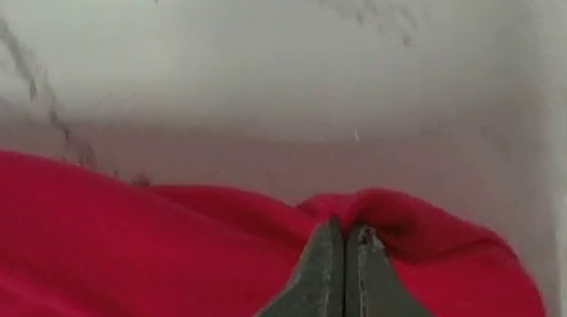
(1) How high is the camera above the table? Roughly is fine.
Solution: The camera is at 20 cm.
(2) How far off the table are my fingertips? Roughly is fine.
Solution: I'd estimate 6 cm.
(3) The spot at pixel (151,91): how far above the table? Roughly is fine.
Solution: Its height is 0 cm.
